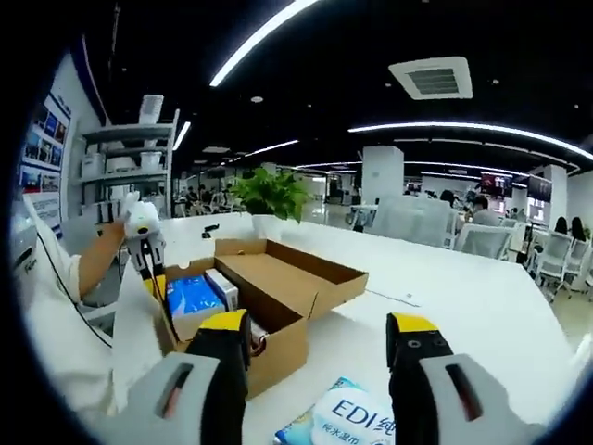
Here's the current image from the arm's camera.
[request] Give me the range from the camera to point 238,225. Measure in feet. No need to be exact.
[reply] roughly 4 feet
[request] Which is nearest the camera out of point 174,324 and point 317,270?
[reply] point 174,324
[request] So which is further, point 213,222 or point 414,113?
[reply] point 414,113
[request] Estimate the distance from the camera to point 370,187. Measure in feet. No need to be exact.
[reply] roughly 17 feet
[request] From point 317,270, how far is point 370,187, in feet? No need to be exact.
[reply] roughly 17 feet
